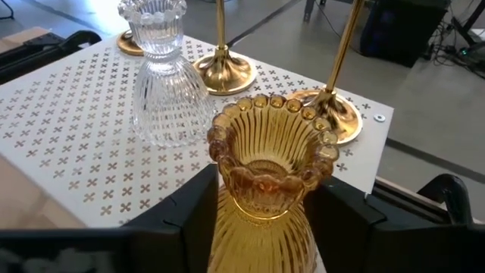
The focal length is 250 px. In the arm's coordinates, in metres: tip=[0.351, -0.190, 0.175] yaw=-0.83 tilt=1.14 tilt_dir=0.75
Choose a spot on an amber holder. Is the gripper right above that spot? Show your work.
Amber holder: pixel (270, 189)
Spot straight below the gripper: (264, 175)
Error right in the picture ≈ -0.002 m
Error up in the picture ≈ -0.026 m
Picture right, in the arm's axes = (cos(yaw), sin(yaw)) = (cos(-0.83), sin(-0.83)) = (0.675, -0.738)
Picture up, in the arm's axes = (-sin(yaw), cos(yaw)) = (0.738, 0.675)
Move = error right × picture right + error up × picture up = -0.002 × (0.675, -0.738) + (-0.026) × (0.738, 0.675) = (-0.021, -0.016) m
New position = tip + move = (0.351, -0.190) + (-0.021, -0.016) = (0.330, -0.206) m
Length of the move = √((-0.021)² + (-0.016)²) = 0.026 m
Lined up (within 0.02 m)? 0.026 ≥ 0.02, so no
